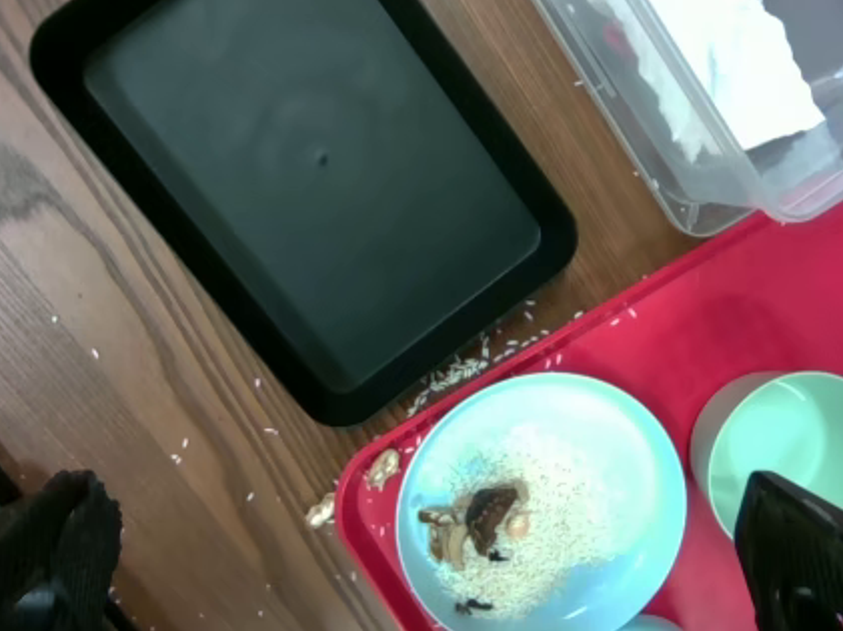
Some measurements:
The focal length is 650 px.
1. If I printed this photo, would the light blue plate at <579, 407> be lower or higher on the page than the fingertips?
higher
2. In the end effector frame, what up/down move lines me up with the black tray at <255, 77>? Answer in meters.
0.008 up
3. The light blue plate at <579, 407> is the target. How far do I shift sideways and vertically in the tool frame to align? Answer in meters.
0.097 right, 0.187 down
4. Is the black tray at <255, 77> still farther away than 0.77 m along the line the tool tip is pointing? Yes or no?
no
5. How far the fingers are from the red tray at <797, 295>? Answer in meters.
0.419
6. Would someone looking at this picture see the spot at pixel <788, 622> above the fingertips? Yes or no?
no
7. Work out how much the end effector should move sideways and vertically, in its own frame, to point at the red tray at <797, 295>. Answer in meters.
0.247 right, 0.130 down
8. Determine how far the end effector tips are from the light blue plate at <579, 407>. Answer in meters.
0.340
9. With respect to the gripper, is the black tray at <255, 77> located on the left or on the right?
left
